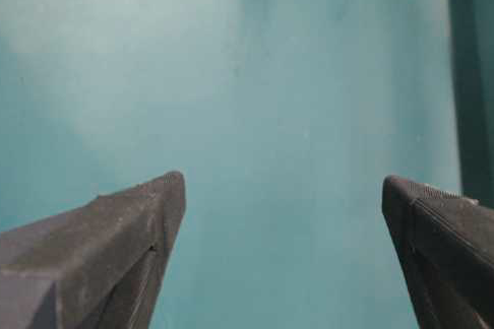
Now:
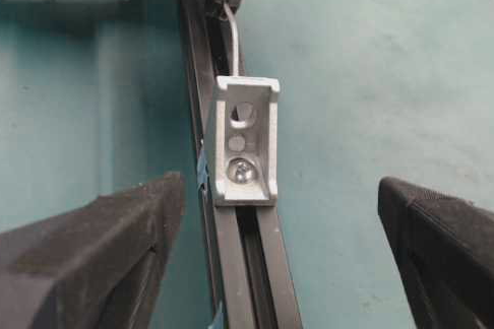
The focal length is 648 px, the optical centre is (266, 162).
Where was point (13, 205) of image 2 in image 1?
out of view
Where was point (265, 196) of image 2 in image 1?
out of view
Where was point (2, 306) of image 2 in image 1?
on the gripper
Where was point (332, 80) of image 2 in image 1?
out of view
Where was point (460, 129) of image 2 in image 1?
out of view
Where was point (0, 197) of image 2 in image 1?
out of view
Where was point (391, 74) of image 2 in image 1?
out of view
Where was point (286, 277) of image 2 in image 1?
out of view
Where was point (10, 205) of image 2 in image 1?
out of view
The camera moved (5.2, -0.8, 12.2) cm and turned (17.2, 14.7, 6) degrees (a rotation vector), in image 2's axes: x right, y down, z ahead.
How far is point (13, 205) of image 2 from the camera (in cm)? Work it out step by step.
Same point in image 1: out of view, so can't triangulate
Depth by eye ~ 21.8 cm
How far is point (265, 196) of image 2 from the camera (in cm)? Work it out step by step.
Same point in image 1: out of view, so can't triangulate
Depth by eye ~ 19.1 cm
